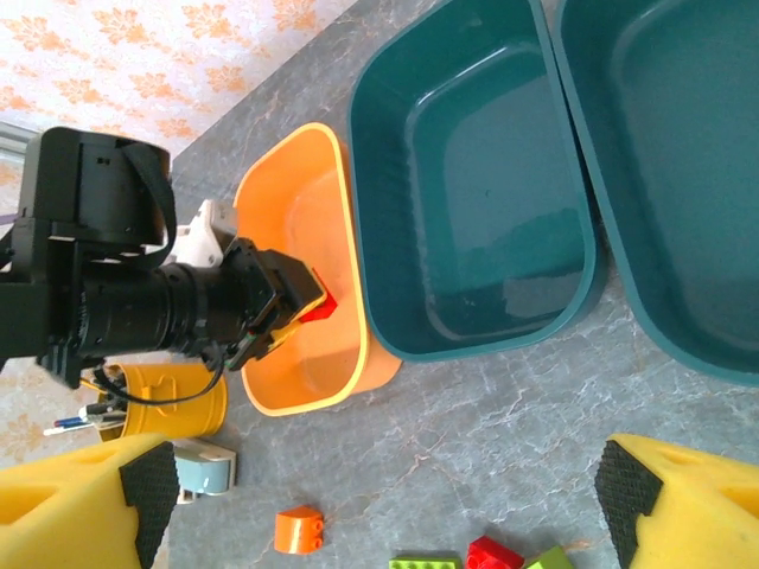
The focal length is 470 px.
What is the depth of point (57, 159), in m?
0.238
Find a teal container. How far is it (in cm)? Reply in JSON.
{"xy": [476, 231], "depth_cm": 35.5}
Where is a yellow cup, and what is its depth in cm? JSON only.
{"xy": [198, 417], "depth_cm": 53.7}
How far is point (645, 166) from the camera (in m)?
0.278
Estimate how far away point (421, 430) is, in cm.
37.1
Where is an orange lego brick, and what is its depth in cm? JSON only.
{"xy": [299, 526], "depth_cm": 41.7}
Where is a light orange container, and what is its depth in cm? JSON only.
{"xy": [293, 195], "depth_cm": 49.6}
